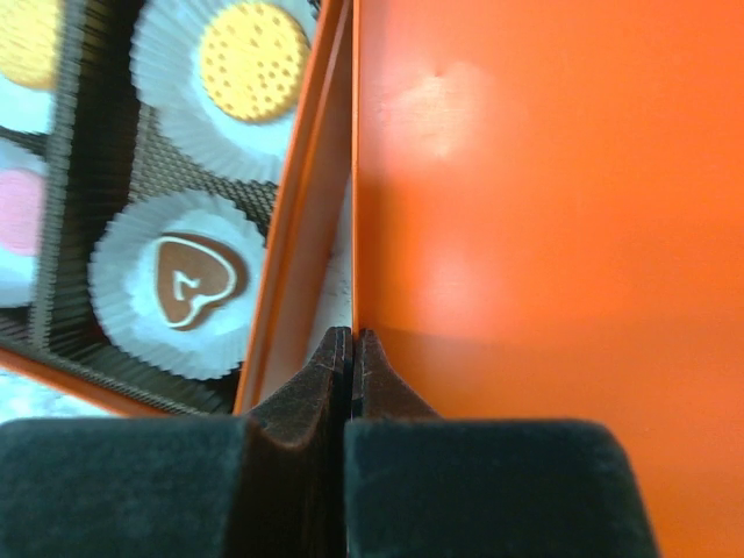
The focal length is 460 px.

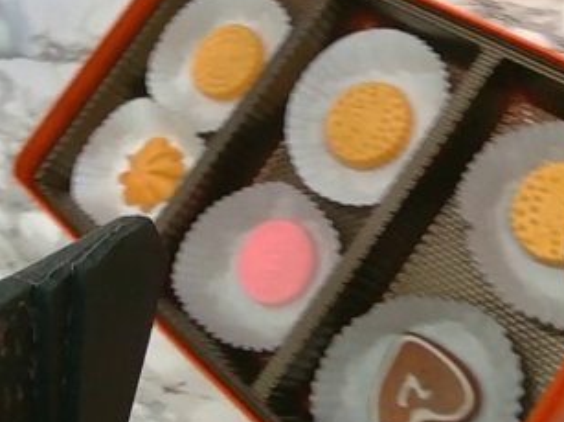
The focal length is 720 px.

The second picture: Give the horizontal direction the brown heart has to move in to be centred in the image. Left
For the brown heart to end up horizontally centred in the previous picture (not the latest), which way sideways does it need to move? Right
